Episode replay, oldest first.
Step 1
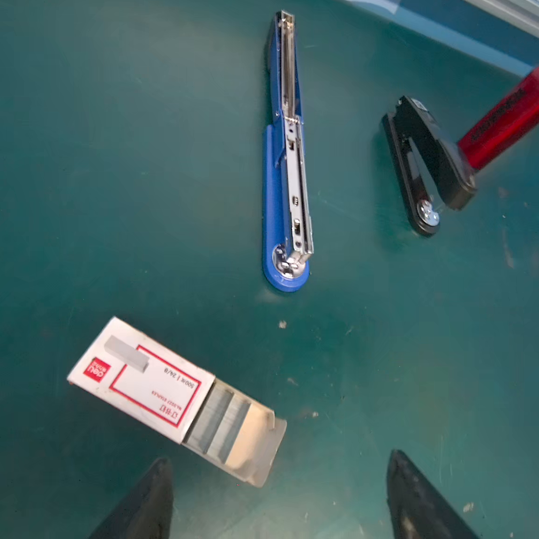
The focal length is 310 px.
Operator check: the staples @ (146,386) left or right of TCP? Left.
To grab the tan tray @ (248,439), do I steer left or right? Left.
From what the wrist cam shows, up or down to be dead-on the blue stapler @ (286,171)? Up.
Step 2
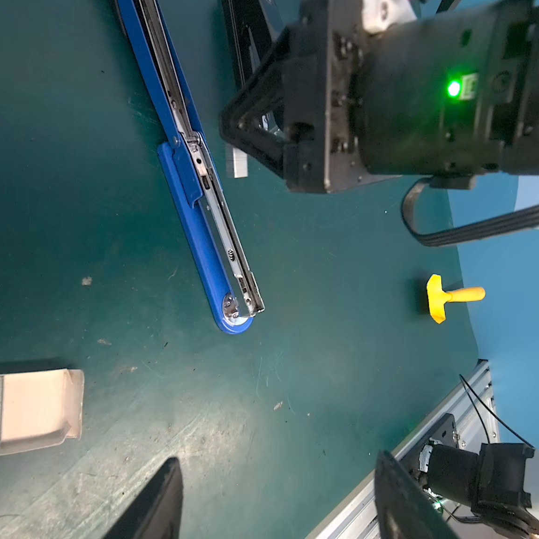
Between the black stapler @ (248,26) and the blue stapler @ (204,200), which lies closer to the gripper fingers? The blue stapler.
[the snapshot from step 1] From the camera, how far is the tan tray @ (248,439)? 18.6 cm.
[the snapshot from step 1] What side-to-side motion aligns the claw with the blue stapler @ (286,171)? 1.0 cm right.
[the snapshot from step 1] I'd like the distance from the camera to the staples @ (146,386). 17.4 cm.
